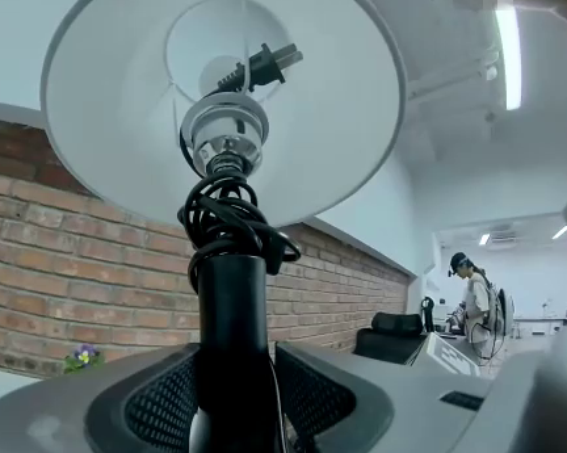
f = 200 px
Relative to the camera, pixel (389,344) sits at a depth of 1.21 m.
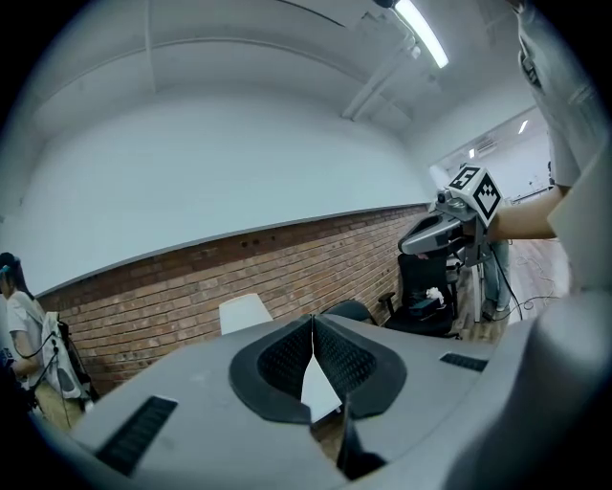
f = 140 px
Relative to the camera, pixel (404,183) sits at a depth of 1.88 m.
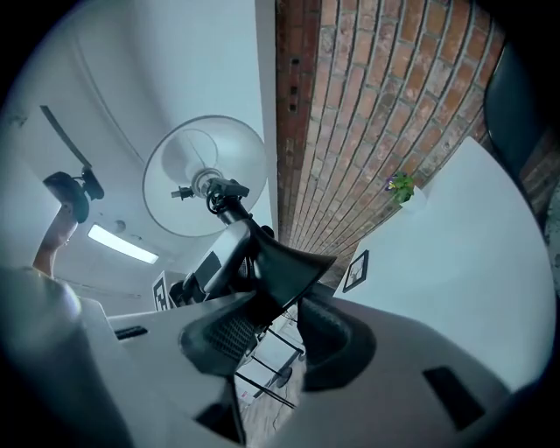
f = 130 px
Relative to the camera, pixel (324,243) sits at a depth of 1.18 m.
